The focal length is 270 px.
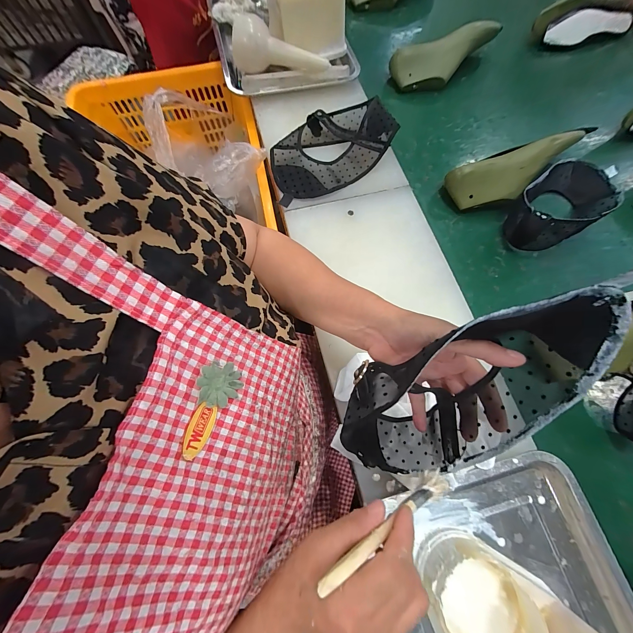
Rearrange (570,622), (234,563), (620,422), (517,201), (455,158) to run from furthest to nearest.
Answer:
(455,158) > (517,201) > (620,422) > (570,622) > (234,563)

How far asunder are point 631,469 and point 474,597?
342mm

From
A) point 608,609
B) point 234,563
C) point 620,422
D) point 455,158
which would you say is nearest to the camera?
point 234,563

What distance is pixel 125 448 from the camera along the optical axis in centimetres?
17.1

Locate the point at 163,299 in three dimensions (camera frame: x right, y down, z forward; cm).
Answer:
(-10.8, -1.2, 19.2)

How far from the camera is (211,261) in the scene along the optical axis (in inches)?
8.91

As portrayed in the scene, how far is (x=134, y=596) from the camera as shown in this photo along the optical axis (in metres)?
0.161

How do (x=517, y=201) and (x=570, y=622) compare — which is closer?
(x=570, y=622)

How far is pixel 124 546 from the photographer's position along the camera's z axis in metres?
0.163

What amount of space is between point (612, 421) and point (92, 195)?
696mm

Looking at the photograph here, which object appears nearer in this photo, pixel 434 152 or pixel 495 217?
pixel 495 217

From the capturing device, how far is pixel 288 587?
0.676 ft

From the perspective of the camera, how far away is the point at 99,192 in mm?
159

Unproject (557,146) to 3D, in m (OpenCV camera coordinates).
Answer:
(0.458, -0.324, 0.518)

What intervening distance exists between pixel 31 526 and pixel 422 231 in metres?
0.541

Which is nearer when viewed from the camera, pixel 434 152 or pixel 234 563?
pixel 234 563

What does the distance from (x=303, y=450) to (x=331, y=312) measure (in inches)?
7.40

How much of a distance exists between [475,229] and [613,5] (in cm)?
77.0

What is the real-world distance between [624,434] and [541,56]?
0.970 m

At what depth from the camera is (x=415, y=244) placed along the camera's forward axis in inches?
19.02

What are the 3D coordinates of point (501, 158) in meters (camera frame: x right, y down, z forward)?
(0.360, -0.309, 0.531)

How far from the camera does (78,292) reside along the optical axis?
15.7 centimetres

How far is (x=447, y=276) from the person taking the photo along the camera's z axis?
472 millimetres
